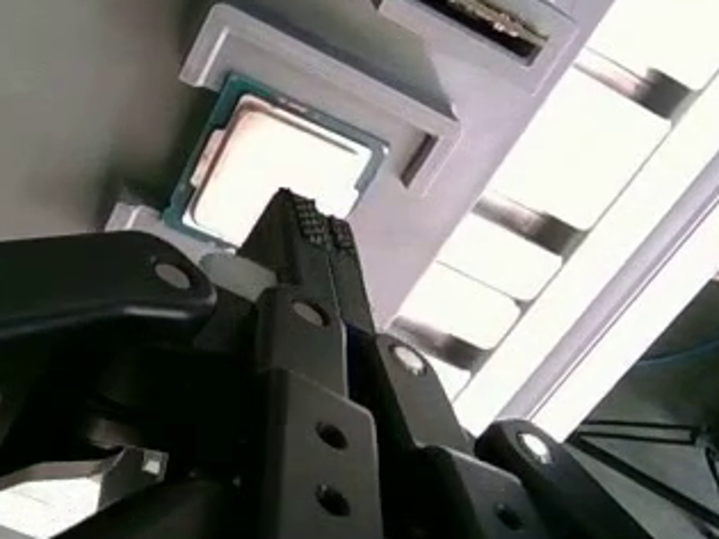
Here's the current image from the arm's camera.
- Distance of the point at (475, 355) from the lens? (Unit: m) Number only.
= 0.248
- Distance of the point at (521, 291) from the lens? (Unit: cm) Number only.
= 23.9
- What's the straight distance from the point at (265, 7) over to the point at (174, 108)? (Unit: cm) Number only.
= 2.9
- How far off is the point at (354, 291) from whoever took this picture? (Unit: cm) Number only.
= 14.6
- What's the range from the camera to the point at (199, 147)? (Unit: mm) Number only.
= 189
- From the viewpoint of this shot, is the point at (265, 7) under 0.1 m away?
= No.
